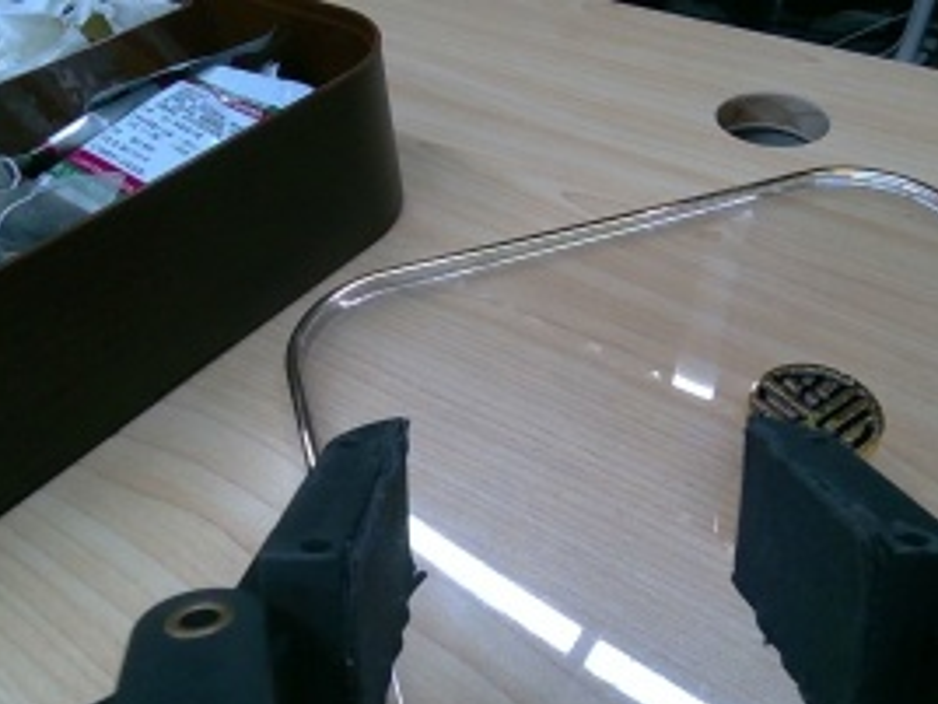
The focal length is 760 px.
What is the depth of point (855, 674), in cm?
7.3
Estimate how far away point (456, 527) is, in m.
0.205
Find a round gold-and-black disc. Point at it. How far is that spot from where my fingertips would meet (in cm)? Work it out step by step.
Where the fingertips would meet: pixel (569, 464), depth ≈ 11.2 cm
Round gold-and-black disc: pixel (813, 394), depth ≈ 19.2 cm
Forward = object depth − fingertip depth = 19.2 − 11.2 = 8.0 cm
Right of the fingertips ≈ 6.8 cm
Down from the fingertips ≈ -1.3 cm
Straight-line distance = √(forward² + right² + down²) = √(8.0² + 6.8² + (-1.3)²) = 10.6 cm
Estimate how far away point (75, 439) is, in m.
0.221
